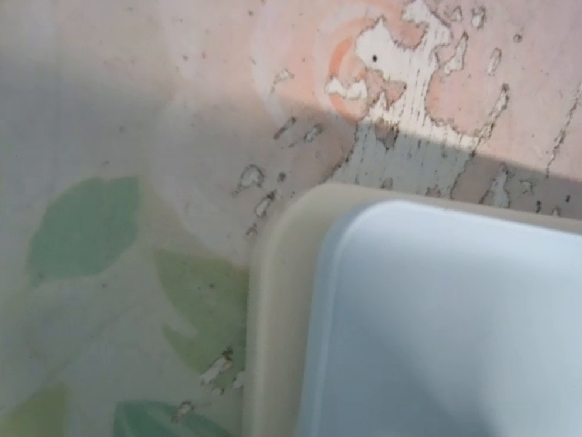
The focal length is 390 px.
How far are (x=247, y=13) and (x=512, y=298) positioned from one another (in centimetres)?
8.3

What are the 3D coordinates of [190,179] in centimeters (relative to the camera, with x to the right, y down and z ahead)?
(-2.2, -0.7, 9.6)

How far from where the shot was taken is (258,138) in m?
0.099

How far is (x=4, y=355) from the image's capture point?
0.087 meters

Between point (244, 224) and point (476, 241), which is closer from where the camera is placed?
point (476, 241)

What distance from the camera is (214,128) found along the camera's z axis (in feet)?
0.319

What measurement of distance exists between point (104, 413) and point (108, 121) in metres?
0.059

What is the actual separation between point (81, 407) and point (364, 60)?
0.101 meters

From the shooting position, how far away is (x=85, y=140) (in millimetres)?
92

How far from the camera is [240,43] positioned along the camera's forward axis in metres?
0.099

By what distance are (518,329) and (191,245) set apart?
0.248 ft

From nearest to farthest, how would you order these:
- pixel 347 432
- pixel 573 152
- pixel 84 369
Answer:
1. pixel 347 432
2. pixel 84 369
3. pixel 573 152

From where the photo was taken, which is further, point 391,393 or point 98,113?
point 98,113

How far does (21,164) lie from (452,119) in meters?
0.102

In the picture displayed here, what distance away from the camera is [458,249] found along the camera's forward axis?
0.073m

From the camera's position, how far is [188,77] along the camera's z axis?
9.6cm

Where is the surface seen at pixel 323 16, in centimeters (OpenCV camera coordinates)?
(0.9, -4.4, 10.4)

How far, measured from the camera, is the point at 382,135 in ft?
0.350

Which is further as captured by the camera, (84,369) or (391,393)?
(84,369)

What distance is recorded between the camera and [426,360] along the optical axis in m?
0.071

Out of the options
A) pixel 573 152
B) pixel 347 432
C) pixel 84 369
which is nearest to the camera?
pixel 347 432

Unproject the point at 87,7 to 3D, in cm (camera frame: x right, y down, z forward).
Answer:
(-3.8, -3.7, 9.3)

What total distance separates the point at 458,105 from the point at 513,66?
0.022m
